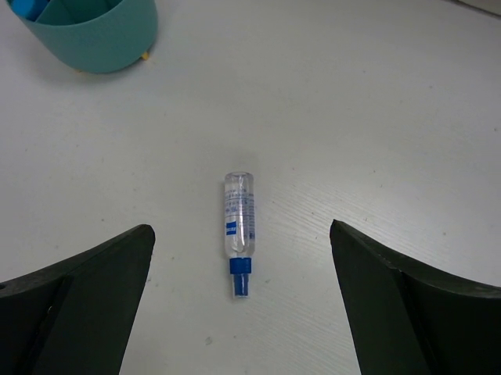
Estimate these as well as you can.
The TCP must translate sideways to align with the blue cap near <240, 266>, by six millimetres left.
I need to move sideways to line up with the round teal container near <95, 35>, and the move is one hundred sixty-two millimetres left.
Along the tool axis, the blue cap near <240, 266> sits beyond the tool tip by fifty-nine millimetres.
Moving straight along its axis, the tool tip reaches the level of the round teal container after two hundred fifty-seven millimetres.
